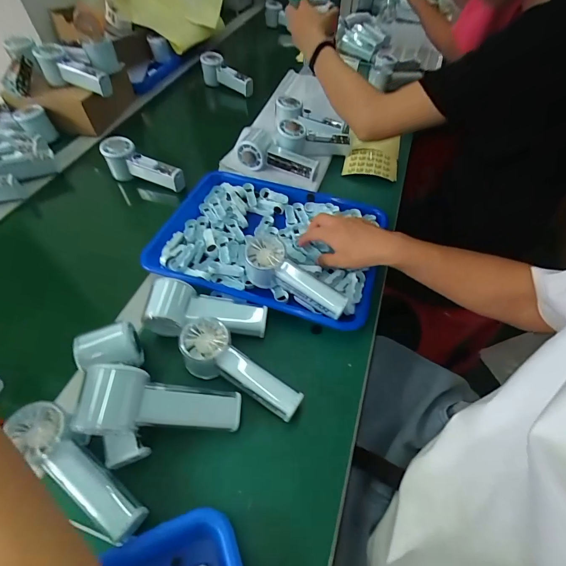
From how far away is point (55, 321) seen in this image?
40.88 inches

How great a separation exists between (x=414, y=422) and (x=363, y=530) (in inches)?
5.66

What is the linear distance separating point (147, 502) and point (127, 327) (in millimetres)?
185

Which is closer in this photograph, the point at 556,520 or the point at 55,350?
the point at 556,520

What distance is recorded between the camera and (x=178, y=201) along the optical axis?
62.1 cm

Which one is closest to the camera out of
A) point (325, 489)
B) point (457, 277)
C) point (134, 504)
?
point (134, 504)

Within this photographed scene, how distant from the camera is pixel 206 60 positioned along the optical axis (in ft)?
2.593

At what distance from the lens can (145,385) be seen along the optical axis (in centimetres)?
32.2

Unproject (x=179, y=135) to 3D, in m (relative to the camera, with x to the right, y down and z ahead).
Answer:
(-0.288, -0.411, 0.928)

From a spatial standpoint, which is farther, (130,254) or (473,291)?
(130,254)

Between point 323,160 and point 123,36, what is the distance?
1.919ft

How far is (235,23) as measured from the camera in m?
1.128

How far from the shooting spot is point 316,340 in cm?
43.3

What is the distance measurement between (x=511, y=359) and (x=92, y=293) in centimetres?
146.4

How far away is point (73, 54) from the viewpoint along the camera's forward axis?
68.1cm

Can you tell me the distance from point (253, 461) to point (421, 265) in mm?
300

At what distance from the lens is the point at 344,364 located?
41.5 centimetres

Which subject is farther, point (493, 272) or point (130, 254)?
point (130, 254)

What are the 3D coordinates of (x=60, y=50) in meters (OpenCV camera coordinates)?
(-0.413, -0.432, 0.624)

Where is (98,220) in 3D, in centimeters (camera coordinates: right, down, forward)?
(-51.7, -17.6, 92.9)

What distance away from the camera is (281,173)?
63.8 centimetres

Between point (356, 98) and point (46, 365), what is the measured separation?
1213 mm

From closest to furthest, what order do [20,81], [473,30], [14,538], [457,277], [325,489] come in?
[14,538] → [325,489] → [457,277] → [20,81] → [473,30]
